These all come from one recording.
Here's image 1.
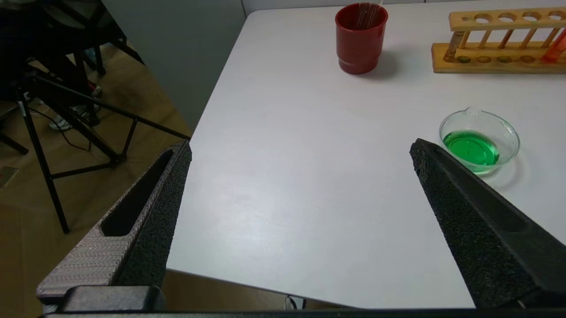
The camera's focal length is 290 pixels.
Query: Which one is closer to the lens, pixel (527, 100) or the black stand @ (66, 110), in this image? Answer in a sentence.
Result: Measured from the camera, the closer of pixel (527, 100) and the black stand @ (66, 110) is pixel (527, 100).
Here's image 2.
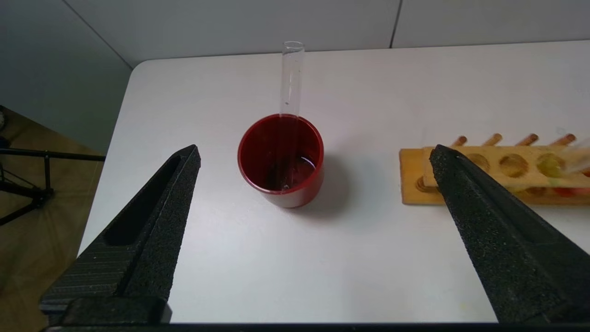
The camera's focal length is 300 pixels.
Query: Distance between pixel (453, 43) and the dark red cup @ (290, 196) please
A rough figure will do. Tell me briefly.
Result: Straight-line distance, pixel (453, 43) to the dark red cup @ (290, 196): 31cm.
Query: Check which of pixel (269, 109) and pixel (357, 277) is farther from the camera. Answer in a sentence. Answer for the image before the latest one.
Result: Of pixel (269, 109) and pixel (357, 277), the one sitting further away is pixel (269, 109).
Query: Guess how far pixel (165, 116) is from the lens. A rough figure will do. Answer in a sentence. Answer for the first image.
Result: Looking through the camera, pixel (165, 116) is about 171cm away.
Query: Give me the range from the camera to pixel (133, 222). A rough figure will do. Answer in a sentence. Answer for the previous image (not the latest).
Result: The distance from the camera to pixel (133, 222) is 8cm.
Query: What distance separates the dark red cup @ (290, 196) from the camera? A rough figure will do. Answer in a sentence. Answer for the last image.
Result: Relative to the camera, the dark red cup @ (290, 196) sits at a depth of 28cm.
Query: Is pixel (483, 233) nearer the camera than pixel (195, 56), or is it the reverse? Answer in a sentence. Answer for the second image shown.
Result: Between pixel (483, 233) and pixel (195, 56), the one that comes first in depth is pixel (483, 233).
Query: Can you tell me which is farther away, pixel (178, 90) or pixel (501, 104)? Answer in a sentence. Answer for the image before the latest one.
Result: In terms of distance to the camera, between pixel (178, 90) and pixel (501, 104) the larger belongs to pixel (178, 90).
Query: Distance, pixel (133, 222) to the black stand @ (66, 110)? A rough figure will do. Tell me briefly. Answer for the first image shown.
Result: Straight-line distance, pixel (133, 222) to the black stand @ (66, 110): 146cm.
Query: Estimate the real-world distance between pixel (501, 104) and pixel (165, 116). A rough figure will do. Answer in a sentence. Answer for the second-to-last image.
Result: distance from pixel (501, 104) to pixel (165, 116) is roughly 165cm
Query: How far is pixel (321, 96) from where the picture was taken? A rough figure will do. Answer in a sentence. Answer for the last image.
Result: By my estimate, pixel (321, 96) is 40cm from the camera.
